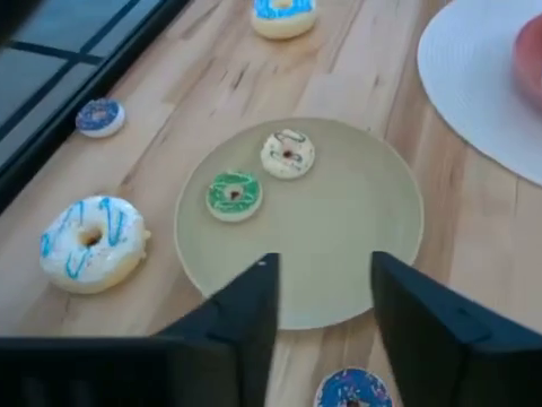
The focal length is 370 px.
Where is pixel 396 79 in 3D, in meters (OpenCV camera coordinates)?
(0.139, -0.137, 0.396)

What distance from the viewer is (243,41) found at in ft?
1.541

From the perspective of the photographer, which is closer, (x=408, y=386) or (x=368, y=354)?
(x=408, y=386)

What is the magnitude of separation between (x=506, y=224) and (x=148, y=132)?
35.2 cm

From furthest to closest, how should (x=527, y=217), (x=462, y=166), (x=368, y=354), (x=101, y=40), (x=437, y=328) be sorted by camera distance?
(x=101, y=40)
(x=462, y=166)
(x=527, y=217)
(x=368, y=354)
(x=437, y=328)

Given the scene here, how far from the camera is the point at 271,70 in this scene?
0.430 meters

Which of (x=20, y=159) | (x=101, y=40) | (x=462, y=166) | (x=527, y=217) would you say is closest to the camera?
(x=527, y=217)

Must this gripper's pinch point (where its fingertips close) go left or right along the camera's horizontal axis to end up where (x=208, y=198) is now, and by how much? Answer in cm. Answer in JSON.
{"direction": "left", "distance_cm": 7.0}

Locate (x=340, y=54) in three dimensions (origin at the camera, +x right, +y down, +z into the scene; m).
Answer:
(0.083, -0.177, 0.432)

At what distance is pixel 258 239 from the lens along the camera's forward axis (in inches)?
11.86

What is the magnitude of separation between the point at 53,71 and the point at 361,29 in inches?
79.90

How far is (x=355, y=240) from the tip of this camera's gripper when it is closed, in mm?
187

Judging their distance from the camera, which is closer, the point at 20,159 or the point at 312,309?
the point at 312,309

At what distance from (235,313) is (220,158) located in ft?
0.914

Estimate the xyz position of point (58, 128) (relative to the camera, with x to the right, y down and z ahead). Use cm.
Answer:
(-22.3, -7.9, 39.8)

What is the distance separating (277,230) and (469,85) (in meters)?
0.261

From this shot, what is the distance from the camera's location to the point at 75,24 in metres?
2.234

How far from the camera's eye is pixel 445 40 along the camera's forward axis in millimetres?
418

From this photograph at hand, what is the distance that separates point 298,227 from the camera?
0.994 feet

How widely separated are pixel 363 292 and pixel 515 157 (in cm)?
19.6

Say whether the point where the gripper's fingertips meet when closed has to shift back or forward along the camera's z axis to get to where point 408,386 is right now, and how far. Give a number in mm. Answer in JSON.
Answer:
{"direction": "back", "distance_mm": 30}

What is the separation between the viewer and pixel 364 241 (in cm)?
28.6

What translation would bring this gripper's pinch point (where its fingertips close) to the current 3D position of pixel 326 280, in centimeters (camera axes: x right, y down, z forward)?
(2.5, 3.8, 16.4)

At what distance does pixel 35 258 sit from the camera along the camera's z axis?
32.7 centimetres

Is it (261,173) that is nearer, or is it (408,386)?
(408,386)

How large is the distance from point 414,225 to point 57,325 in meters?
0.285

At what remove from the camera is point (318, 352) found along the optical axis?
25.2 centimetres
